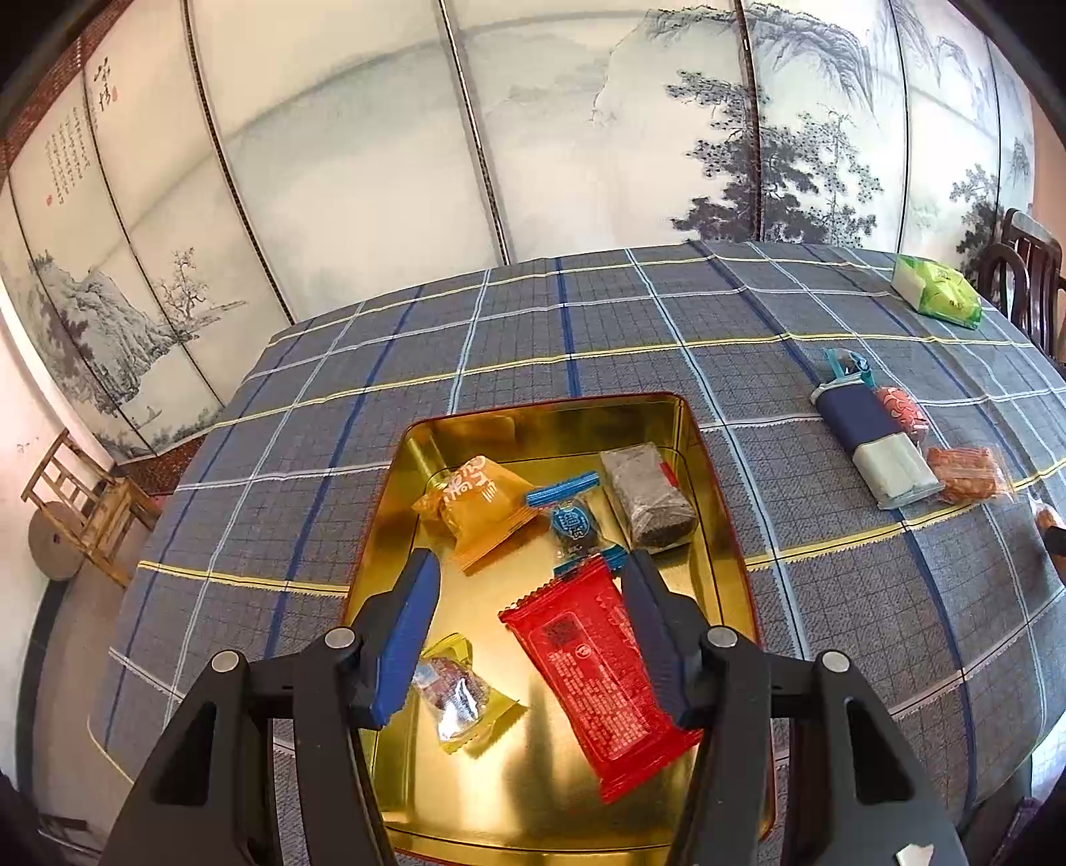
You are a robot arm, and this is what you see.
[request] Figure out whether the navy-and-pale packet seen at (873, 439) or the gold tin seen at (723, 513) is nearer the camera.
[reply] gold tin
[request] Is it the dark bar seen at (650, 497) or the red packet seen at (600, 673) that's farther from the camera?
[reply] dark bar
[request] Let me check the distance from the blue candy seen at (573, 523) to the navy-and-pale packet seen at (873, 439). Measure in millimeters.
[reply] 222
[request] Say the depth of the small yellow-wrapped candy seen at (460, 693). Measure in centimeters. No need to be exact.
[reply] 16
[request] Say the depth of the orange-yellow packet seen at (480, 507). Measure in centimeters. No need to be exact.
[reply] 23
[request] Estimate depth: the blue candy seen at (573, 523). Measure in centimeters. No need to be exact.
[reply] 21
